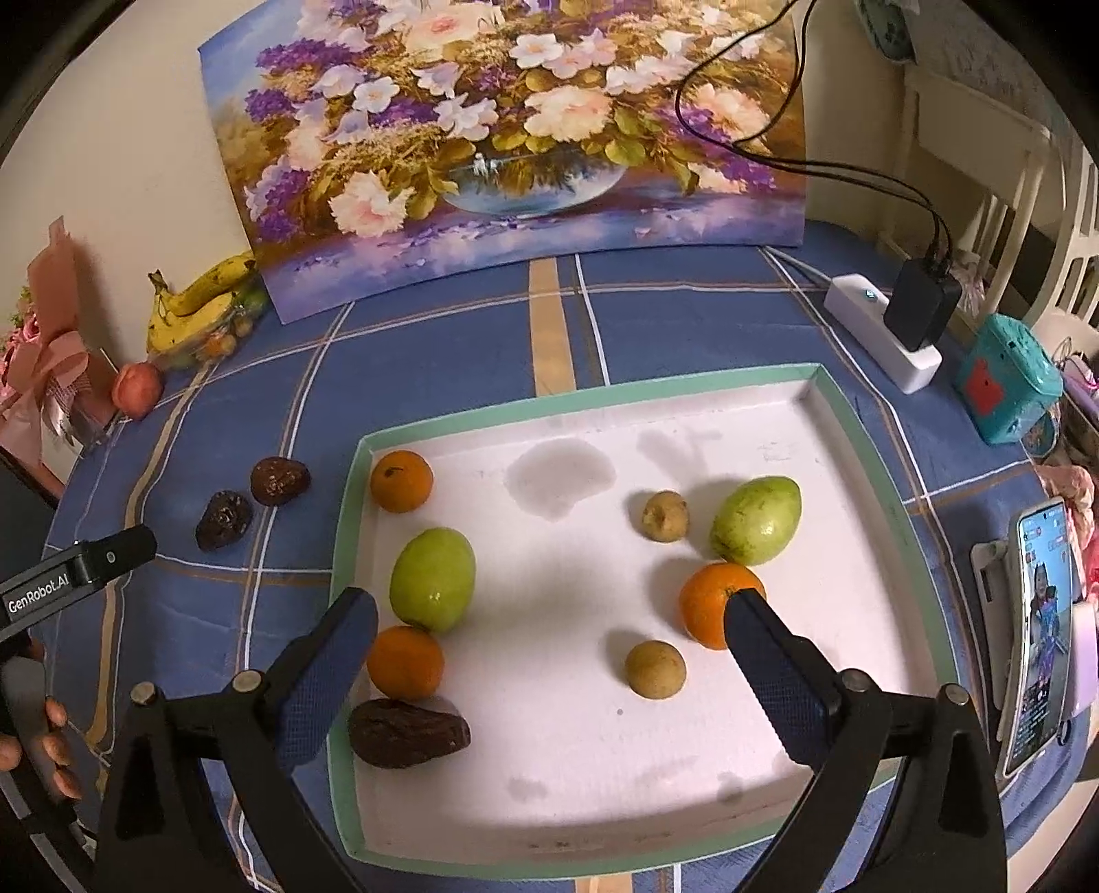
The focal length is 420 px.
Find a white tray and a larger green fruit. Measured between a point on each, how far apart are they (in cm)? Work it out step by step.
White tray: pixel (578, 776), depth ≈ 14.8 cm
Larger green fruit: pixel (437, 565), depth ≈ 17.6 cm
Offset across the image ≈ 11.0 cm
Depth offset = 17.6 - 14.8 = 2.8 cm
Straight-line distance = sqrt(offset across the image^2 + depth offset^2) = sqrt(11.0^2 + 2.8^2) = 11.4 cm
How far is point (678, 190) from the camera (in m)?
0.318
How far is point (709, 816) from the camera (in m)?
0.128
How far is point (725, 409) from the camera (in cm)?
24.1
